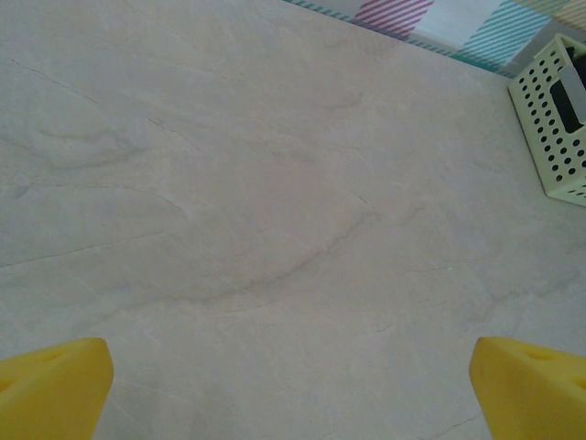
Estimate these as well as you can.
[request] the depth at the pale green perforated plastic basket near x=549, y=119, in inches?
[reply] 17.5 inches
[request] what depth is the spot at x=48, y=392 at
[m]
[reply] 0.071 metres
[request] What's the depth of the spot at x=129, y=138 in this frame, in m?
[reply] 0.268 metres
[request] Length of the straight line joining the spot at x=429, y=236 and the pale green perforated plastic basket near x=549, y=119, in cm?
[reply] 26.1 centimetres
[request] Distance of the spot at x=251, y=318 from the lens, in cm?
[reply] 24.5 centimetres
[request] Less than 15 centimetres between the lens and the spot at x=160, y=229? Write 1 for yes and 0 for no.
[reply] 0
